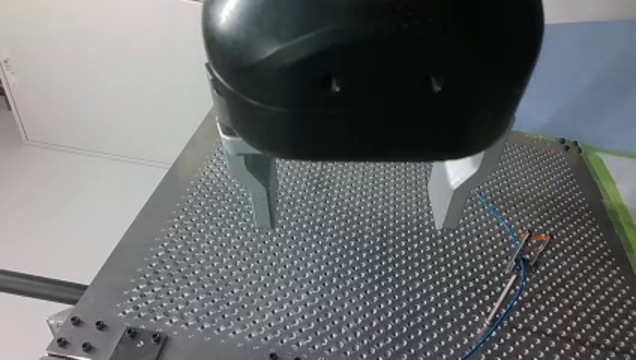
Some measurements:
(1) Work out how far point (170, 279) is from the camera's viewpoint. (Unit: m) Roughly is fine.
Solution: 0.62 m from the camera.
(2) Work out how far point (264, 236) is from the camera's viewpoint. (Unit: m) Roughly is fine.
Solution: 0.70 m from the camera.
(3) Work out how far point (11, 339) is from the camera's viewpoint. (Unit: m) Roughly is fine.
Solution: 1.32 m from the camera.
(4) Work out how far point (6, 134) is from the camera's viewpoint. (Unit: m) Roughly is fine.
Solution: 1.96 m from the camera.
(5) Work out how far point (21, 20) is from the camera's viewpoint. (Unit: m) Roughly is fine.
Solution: 1.54 m from the camera.
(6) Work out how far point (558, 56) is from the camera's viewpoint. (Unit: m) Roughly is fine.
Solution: 0.96 m from the camera.
